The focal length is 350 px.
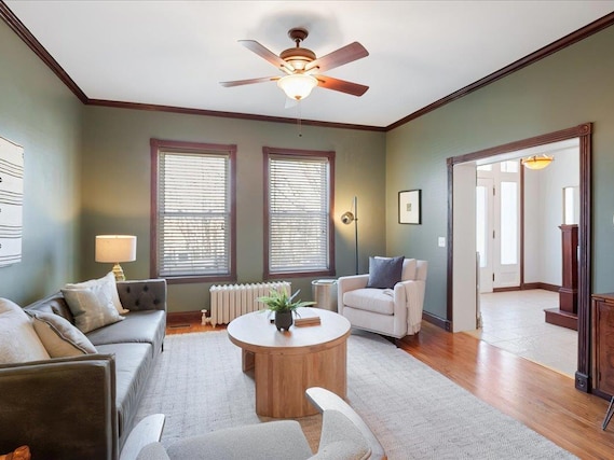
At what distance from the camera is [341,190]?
17.8ft

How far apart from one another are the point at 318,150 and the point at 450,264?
98.6 inches

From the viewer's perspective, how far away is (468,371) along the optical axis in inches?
124

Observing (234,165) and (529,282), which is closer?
(234,165)

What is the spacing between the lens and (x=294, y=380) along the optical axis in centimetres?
240

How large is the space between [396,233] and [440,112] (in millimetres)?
1864

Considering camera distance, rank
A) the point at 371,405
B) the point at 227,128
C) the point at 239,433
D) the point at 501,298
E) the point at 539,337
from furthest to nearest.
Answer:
the point at 501,298
the point at 227,128
the point at 539,337
the point at 371,405
the point at 239,433

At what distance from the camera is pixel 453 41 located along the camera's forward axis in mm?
2962

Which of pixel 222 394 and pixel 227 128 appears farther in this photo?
pixel 227 128

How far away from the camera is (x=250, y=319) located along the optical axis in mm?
3017

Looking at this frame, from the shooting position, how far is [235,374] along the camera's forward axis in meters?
3.07

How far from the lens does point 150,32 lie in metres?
2.83

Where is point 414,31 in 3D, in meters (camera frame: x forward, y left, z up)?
(2.82, -0.87, 1.61)

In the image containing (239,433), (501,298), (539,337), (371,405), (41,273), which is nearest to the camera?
(239,433)

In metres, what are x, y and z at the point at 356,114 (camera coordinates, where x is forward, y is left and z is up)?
(4.96, -0.71, 1.65)

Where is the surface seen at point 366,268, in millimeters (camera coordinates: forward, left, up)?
(5557, -948, -622)

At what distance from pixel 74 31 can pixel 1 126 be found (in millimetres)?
986

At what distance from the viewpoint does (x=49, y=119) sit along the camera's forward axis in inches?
129

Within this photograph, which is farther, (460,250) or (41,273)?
(460,250)

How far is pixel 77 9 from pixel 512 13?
3194mm

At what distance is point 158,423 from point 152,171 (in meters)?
3.91

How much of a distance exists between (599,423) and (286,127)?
4.58 m

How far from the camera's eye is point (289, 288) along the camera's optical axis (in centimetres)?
491
